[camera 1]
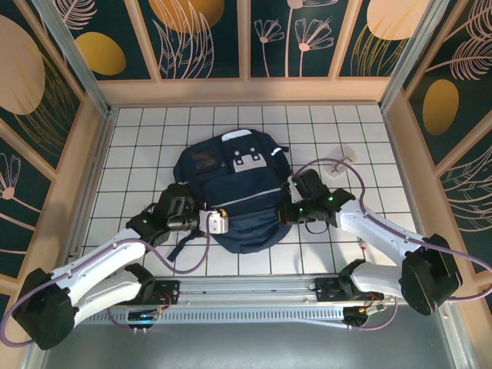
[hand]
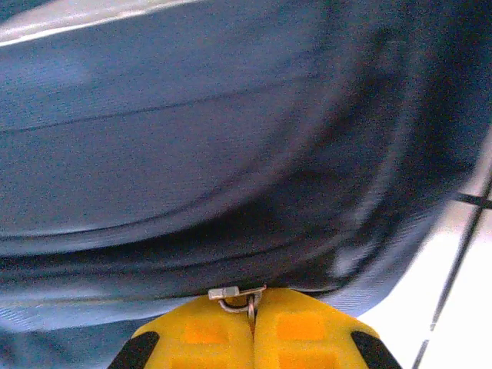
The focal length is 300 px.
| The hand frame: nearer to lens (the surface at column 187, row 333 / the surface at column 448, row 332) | the surface at column 187, row 333 |
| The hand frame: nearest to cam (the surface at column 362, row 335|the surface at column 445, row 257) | the surface at column 362, row 335 |
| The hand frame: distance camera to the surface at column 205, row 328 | 71 mm |
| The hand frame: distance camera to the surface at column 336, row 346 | 58 mm |
